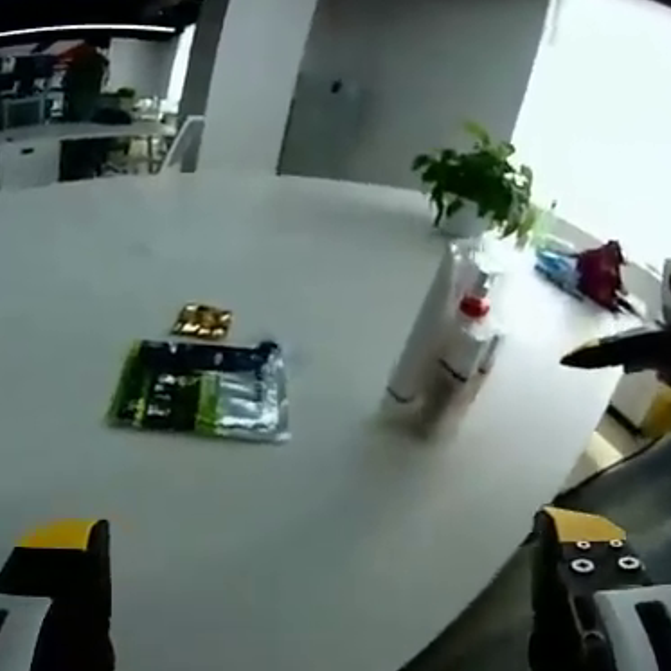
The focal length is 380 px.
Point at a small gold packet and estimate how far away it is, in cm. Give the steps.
Pixel: (204, 319)
Edge pixels: (175, 322), (231, 322)
Apparent span = 231 − 175 = 56 px
Physical span ≈ 6.6 cm
Distance = focal length × physical span / apparent span = 380 × 6.6 / 56 = 44.8 cm
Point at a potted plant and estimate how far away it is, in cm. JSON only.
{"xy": [479, 182], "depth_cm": 92.4}
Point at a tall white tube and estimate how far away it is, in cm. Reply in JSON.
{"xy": [421, 324], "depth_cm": 30.1}
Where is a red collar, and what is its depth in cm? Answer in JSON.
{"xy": [474, 306], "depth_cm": 32.1}
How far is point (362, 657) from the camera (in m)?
0.179
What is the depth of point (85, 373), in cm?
32.2
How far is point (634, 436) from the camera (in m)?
1.750
